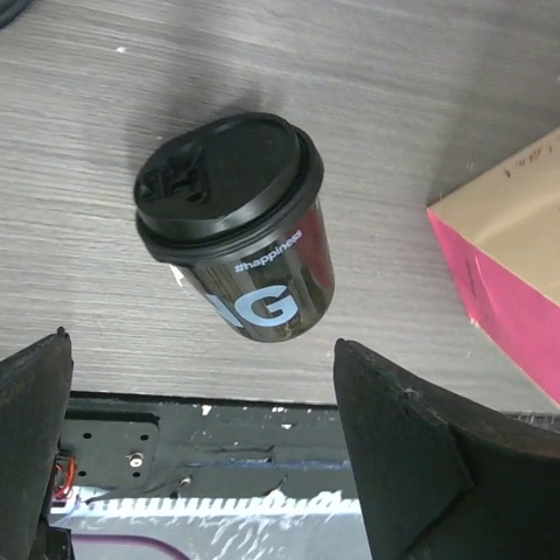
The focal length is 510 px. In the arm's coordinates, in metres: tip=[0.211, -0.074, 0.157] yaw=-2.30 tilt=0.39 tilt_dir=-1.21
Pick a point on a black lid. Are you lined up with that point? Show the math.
Black lid: pixel (218, 175)
Where the gripper would land: (170, 235)
Gap right in the image: about 0.024 m
Gap up in the image: about 0.021 m
Image right, in the arm's axes = (cos(yaw), sin(yaw)) = (cos(-2.30), sin(-2.30)) = (-0.666, -0.746)
Image up, in the arm's axes = (-sin(yaw), cos(yaw)) = (0.746, -0.666)
Move = gap right * image right + gap up * image up = 0.024 * (-0.666, -0.746) + 0.021 * (0.746, -0.666) = (0.000, -0.032) m
Goal = tip + move = (0.211, -0.074) + (0.000, -0.032) = (0.211, -0.106) m
Distance to move = sqrt(0.000^2 + (-0.032)^2) = 0.032 m
Lined up (within 0.02 m)? 0.032 >= 0.02, so no
